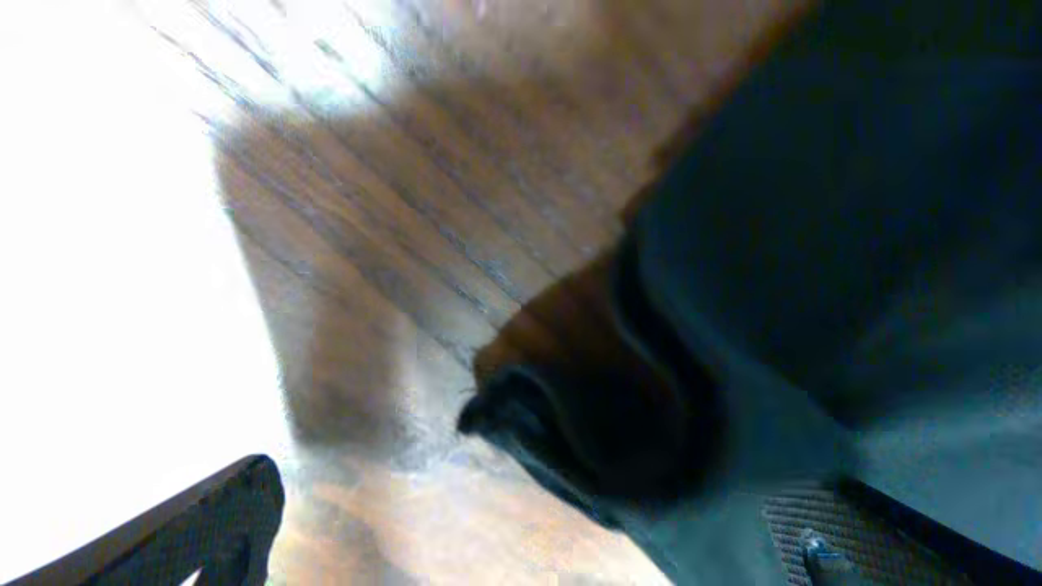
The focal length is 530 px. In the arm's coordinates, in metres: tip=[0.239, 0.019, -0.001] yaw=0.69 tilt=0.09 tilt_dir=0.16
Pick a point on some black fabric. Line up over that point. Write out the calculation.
Black fabric: at (831, 271)
Spot straight below the gripper: (515, 427)
Offset right in the picture: about 0.057 m
Offset up in the picture: about 0.035 m
Picture right, in the arm's axes = (cos(yaw), sin(yaw)) = (cos(0.69), sin(0.69)) = (0.771, 0.637)
Picture up, in the arm's axes = (-sin(yaw), cos(yaw)) = (-0.637, 0.771)
Move = offset right * picture right + offset up * picture up = 0.057 * (0.771, 0.637) + 0.035 * (-0.637, 0.771) = (0.022, 0.063) m
Goal = tip + move = (0.239, 0.019) + (0.022, 0.063) = (0.261, 0.082) m
Length of the move = sqrt(0.022^2 + 0.063^2) = 0.067 m
Lined up before the move (within 0.02 m)? 0.067 >= 0.02, so no
